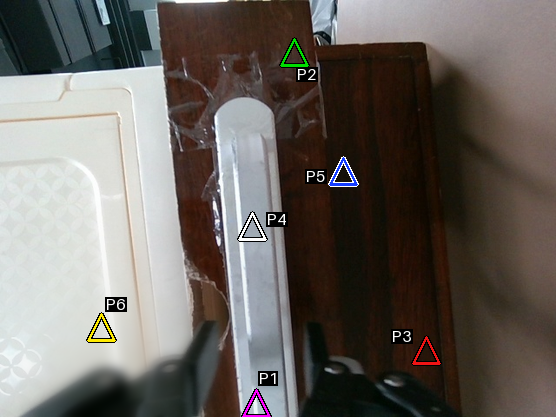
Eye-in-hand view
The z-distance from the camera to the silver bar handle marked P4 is 0.149 meters.
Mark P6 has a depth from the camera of 0.264 meters.
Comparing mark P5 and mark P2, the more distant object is mark P5.
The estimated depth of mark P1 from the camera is 0.156 meters.
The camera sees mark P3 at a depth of 0.282 meters.
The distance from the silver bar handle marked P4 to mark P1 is 0.083 meters.
